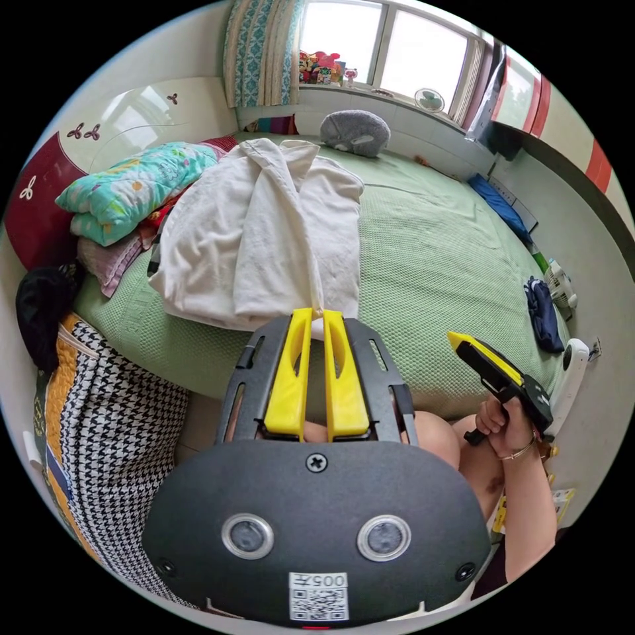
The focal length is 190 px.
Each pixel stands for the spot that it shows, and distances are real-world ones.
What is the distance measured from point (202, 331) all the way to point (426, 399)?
1.557ft

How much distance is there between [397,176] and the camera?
2.705ft

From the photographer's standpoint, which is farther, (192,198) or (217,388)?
(217,388)

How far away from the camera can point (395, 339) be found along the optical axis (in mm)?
349

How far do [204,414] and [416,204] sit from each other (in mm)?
1308

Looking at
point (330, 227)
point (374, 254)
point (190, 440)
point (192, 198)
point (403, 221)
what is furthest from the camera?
point (190, 440)

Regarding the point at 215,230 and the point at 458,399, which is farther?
the point at 458,399

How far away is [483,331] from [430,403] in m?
0.238

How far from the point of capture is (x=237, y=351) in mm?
320

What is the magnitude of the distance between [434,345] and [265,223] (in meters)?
0.383

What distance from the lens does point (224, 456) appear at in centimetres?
4.6

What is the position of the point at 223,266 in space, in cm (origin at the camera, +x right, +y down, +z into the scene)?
(-12.3, -6.8, 21.3)

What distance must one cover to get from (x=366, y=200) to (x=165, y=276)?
0.648 m

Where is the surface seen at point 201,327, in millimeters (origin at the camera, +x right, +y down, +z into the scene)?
(-236, 12, 324)

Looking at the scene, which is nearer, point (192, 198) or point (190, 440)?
point (192, 198)

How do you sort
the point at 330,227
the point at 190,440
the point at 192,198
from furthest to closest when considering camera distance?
the point at 190,440 > the point at 330,227 > the point at 192,198

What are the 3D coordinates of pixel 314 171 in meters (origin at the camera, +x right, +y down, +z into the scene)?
(-0.014, -0.326, 0.330)

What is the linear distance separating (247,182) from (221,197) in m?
0.063

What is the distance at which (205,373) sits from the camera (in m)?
0.320

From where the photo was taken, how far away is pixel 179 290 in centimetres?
17.3

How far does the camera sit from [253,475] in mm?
42

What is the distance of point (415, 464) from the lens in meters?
0.045

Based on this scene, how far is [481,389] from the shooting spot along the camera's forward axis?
1.026 feet
